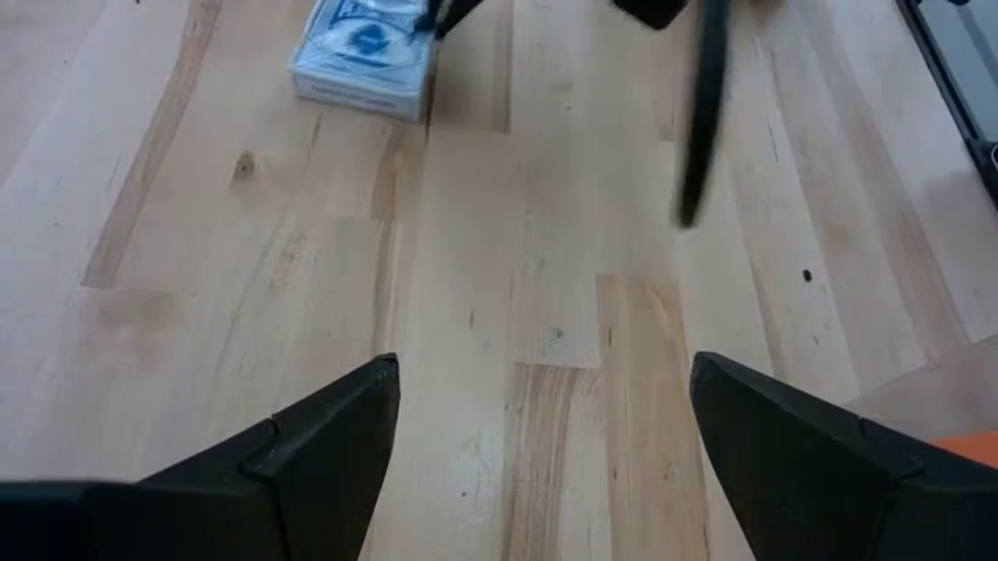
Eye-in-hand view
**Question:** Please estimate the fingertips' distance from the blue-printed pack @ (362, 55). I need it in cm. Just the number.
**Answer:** 21.6

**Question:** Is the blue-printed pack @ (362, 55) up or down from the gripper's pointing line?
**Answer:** up

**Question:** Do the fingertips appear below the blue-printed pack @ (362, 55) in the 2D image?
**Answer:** yes

